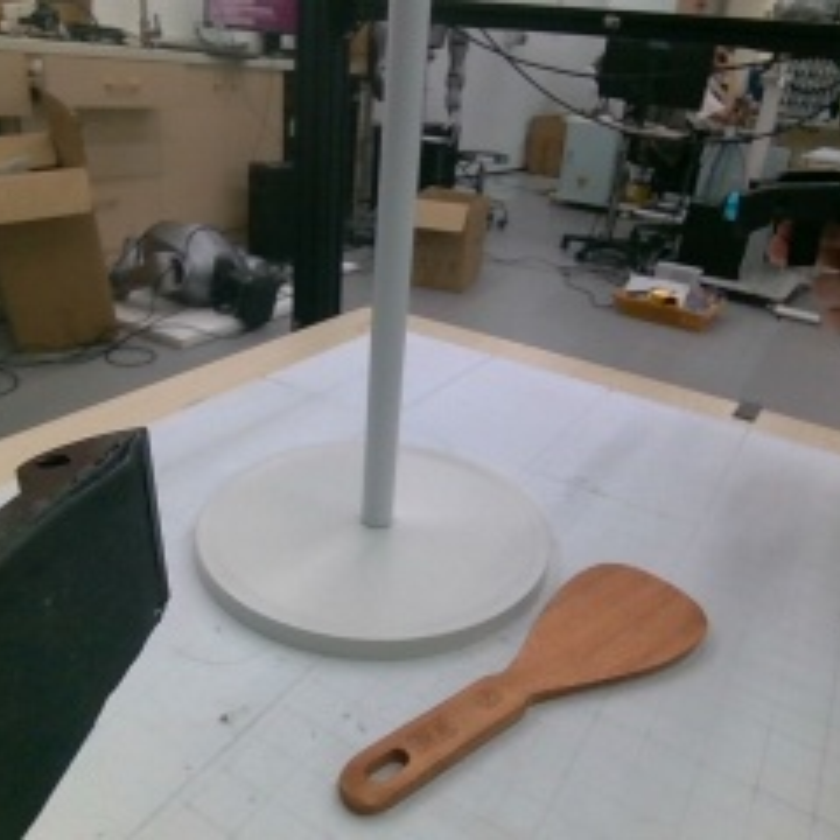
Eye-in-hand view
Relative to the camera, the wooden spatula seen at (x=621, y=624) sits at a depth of 403mm.
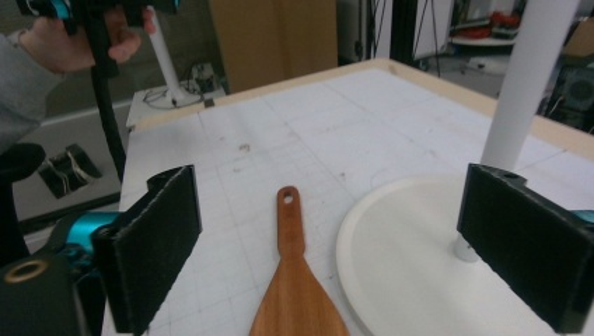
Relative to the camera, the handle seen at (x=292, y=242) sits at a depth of 277mm.
